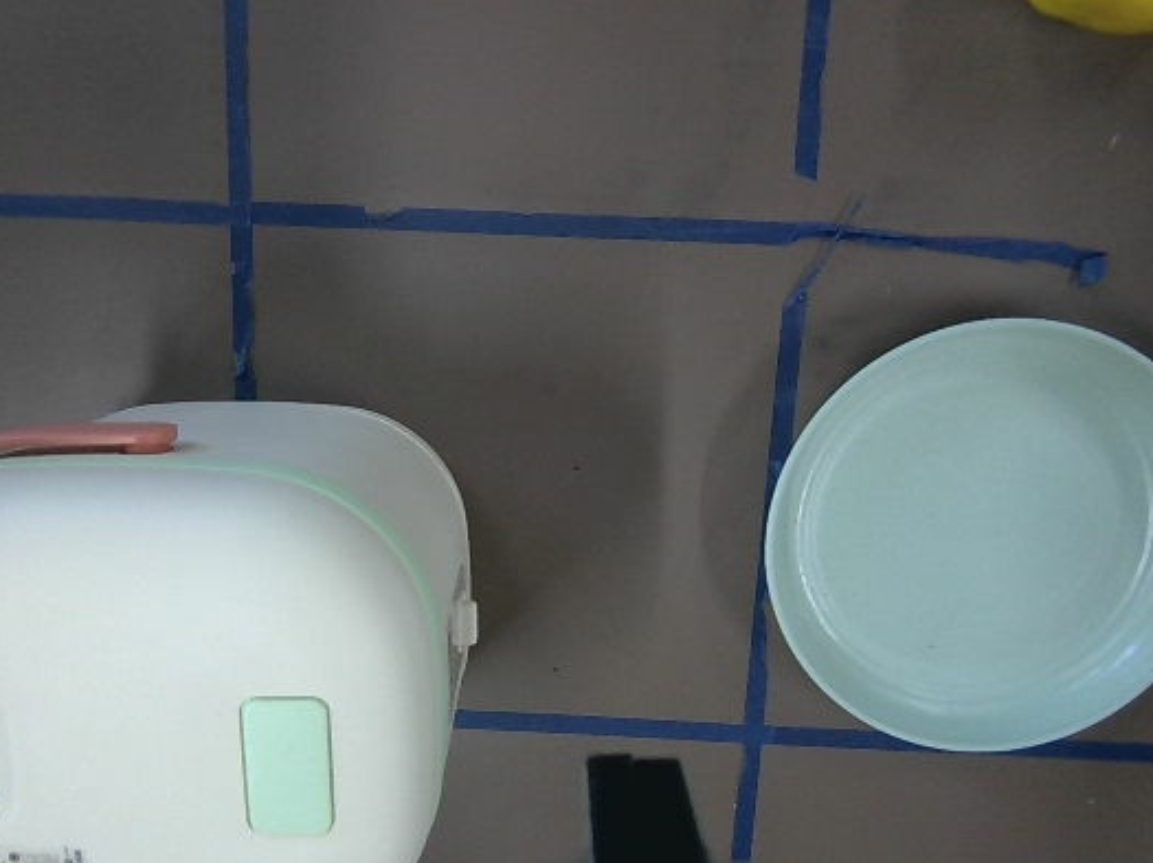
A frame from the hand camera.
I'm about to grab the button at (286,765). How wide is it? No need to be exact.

25 mm

